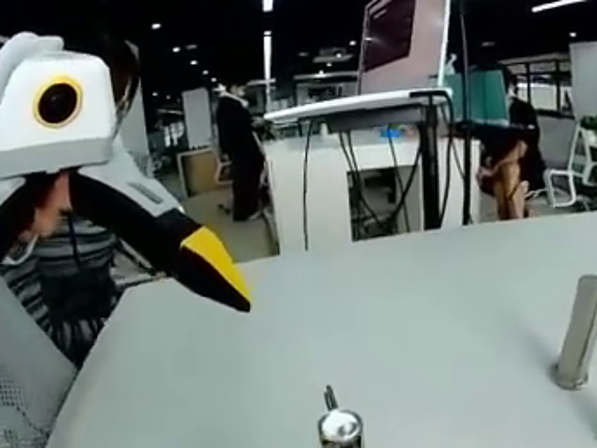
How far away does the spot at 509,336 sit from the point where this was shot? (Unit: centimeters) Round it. The depth is 22 cm.
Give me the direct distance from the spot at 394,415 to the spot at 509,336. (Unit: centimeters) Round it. Somewhere around 11 cm.
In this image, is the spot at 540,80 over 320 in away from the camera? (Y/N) N
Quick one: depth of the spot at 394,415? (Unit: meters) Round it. 0.17 m.
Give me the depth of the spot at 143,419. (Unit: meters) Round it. The camera is 0.19 m from the spot at 143,419.
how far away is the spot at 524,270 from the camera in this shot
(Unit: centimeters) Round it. Estimated at 31 cm.
